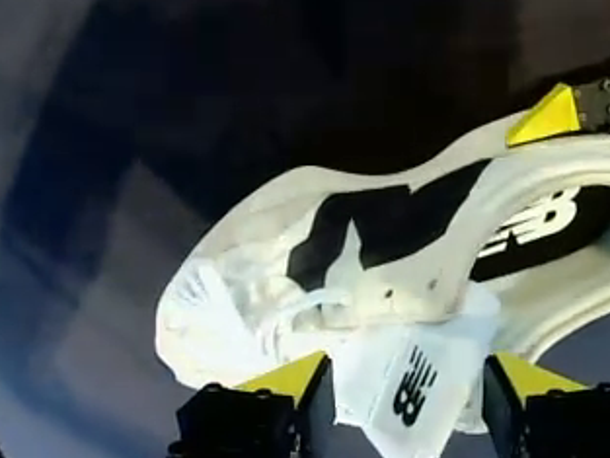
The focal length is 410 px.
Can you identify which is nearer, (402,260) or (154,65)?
(402,260)

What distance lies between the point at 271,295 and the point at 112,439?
13.70 inches

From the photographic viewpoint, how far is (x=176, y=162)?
238mm

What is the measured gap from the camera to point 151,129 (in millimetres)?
233

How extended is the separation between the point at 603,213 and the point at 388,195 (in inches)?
4.41

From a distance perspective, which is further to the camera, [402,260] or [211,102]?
[211,102]

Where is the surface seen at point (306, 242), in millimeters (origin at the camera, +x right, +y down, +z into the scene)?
(1, 6, 186)

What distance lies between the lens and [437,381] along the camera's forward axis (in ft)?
0.362

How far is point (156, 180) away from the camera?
0.802 ft

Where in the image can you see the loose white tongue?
(412, 404)

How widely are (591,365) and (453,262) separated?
0.759 ft

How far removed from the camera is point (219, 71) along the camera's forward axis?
0.700 ft

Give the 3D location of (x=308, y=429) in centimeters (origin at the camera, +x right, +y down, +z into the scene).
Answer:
(-0.1, 5.0, 9.5)

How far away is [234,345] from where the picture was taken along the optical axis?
0.188 meters

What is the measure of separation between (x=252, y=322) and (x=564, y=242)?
15.7 cm

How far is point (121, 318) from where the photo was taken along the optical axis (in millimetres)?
295

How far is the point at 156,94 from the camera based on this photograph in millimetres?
224
